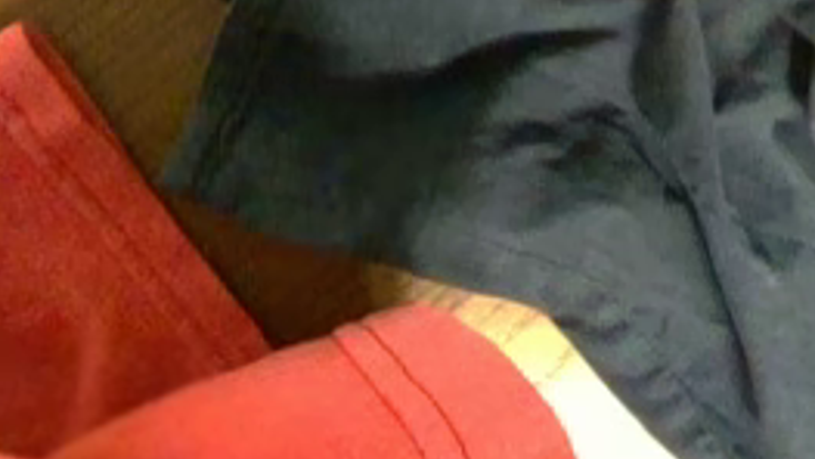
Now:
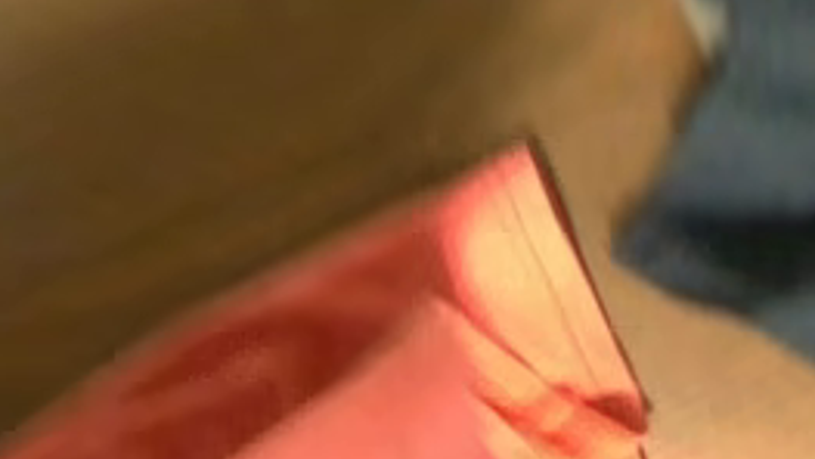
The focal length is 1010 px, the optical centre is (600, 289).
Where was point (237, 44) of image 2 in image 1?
out of view
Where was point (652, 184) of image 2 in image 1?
[211, 73]
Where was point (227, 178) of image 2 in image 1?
out of view
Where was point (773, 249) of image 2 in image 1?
[383, 141]
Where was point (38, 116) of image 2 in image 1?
out of view
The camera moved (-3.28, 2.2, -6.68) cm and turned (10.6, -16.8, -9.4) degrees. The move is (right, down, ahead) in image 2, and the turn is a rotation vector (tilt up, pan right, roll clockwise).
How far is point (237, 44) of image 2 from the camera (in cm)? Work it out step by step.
In image 1: out of view, so can't triangulate
Depth ~ 36.9 cm
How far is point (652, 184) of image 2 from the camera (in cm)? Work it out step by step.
In image 1: (211, 73)
Lens distortion: small
Without the rotation = (211, 73) rotated by (-10.6, 16.8, 9.4) degrees = (551, 239)
Shift in x = 551 - 652 = -101 px
Pixels from centre = 551 - 600 = -49 px
Depth = (focal length * move right - pixels from centre * move ahead) / shift = (1010 * (-3.28) - (-49) * (-6.68)) / (-101) = (-3312.8 - 327.32) / (-101) = -3640.12 / (-101) = 36.0 cm
